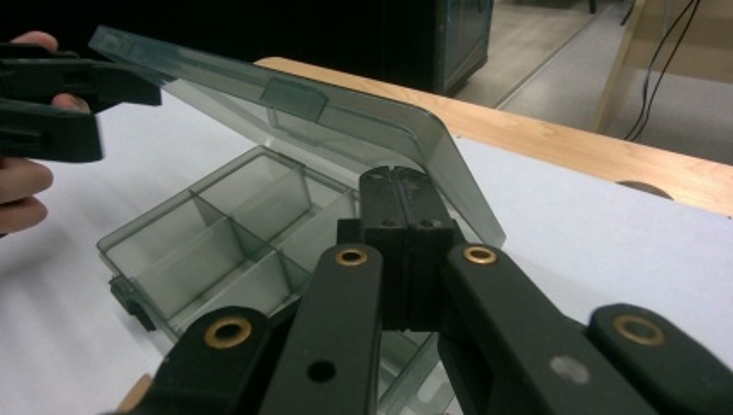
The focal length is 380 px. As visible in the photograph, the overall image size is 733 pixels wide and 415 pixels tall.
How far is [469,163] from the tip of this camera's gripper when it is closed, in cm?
22.9

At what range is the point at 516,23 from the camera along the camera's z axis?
8.787 ft

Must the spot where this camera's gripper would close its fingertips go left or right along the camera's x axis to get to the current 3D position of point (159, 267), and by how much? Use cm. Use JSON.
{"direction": "left", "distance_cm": 12.4}

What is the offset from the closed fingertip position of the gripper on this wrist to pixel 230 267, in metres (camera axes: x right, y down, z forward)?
(-0.099, 0.031, 0.138)

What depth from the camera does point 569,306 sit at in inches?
8.41

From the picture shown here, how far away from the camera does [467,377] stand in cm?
7.2

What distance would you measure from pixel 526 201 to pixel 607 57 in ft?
7.720

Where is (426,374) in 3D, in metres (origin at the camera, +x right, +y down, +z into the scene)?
(0.027, 0.074, 0.166)

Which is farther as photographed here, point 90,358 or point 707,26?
point 707,26

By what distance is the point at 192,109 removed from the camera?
44.9cm

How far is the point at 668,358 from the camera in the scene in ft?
0.172

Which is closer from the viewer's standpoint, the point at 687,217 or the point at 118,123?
the point at 687,217

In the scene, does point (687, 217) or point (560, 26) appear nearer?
point (687, 217)

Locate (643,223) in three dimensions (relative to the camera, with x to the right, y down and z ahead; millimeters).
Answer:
(190, 10, 254)

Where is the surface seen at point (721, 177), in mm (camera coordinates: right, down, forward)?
(297, -26, 310)

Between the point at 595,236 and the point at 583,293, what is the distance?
51 millimetres

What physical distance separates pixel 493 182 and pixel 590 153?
0.126 metres

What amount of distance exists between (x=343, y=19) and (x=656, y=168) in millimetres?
1156

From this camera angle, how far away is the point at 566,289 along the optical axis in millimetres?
222

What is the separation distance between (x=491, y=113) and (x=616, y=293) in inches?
10.11

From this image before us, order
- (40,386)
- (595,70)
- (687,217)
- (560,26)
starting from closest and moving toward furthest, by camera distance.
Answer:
1. (40,386)
2. (687,217)
3. (595,70)
4. (560,26)

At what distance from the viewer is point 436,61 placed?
1.449 metres

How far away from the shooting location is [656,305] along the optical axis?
0.686ft

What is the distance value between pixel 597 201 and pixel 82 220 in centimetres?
40.8

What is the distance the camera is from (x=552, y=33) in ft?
8.066

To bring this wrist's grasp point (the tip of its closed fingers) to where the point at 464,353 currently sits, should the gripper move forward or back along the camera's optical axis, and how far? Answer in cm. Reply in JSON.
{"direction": "back", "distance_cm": 3.7}

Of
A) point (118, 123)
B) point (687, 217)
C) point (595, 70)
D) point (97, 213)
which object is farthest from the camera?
point (595, 70)
